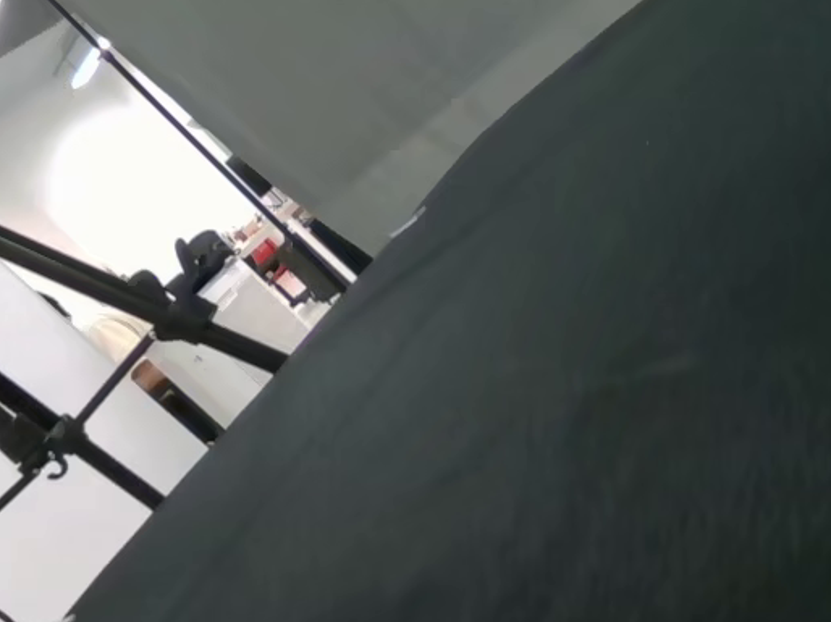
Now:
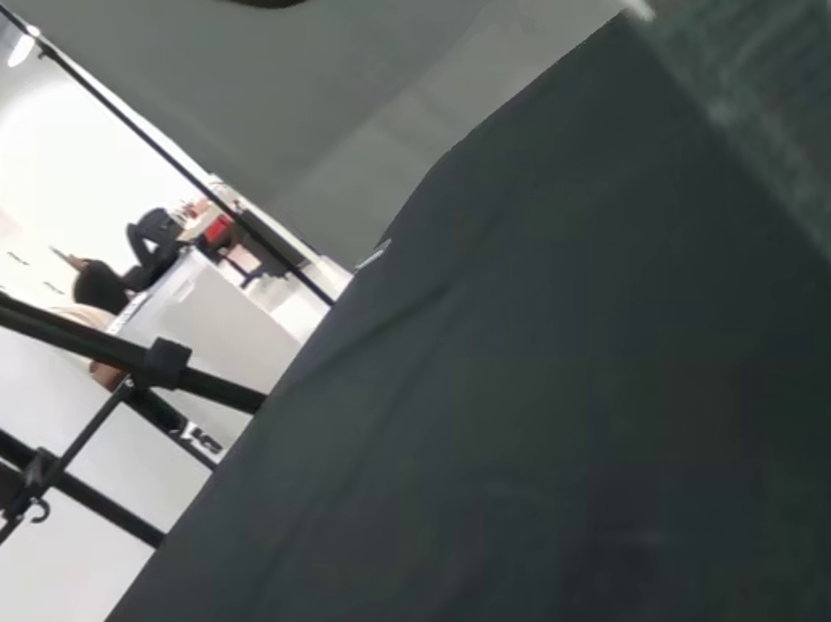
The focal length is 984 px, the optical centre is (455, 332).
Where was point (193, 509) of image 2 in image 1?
[207, 457]
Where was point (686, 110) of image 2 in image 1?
[740, 20]
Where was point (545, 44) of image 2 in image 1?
hidden
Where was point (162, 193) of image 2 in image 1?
[213, 216]
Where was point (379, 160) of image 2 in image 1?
[424, 168]
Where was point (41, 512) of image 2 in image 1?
[58, 469]
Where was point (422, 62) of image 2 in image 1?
[472, 68]
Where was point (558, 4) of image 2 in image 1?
[612, 11]
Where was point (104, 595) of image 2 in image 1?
hidden
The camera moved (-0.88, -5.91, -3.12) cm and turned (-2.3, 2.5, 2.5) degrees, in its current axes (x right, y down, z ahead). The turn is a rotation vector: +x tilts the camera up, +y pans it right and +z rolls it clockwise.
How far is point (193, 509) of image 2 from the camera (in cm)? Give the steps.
Match in image 1: (207, 457)
Lens distortion: small
Without the rotation = (207, 457) rotated by (2.3, -2.5, -2.5) degrees = (167, 430)
Shift in y = 430 - 509 = -79 px
Pixels from centre = 430 - 332 = 98 px
Depth = (focal length * move down - pixels from centre * move ahead) / shift = (984 * (-5.91) - 98 * (-3.12)) / (-79) = (-5815.44 - (-305.76)) / (-79) = -5509.68 / (-79) = 69.7 cm
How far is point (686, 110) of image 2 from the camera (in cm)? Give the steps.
Match in image 1: (740, 20)
Lens distortion: small
Without the rotation = (740, 20) rotated by (2.3, -2.5, -2.5) degrees = (683, -32)
Shift in y = -32 - 110 = -142 px
Pixels from centre = -32 - 332 = -364 px
Depth = (focal length * move down - pixels from centre * move ahead) / shift = (984 * (-5.91) - (-364) * (-3.12)) / (-142) = (-5815.44 - 1135.68) / (-142) = -6951.12 / (-142) = 49.0 cm
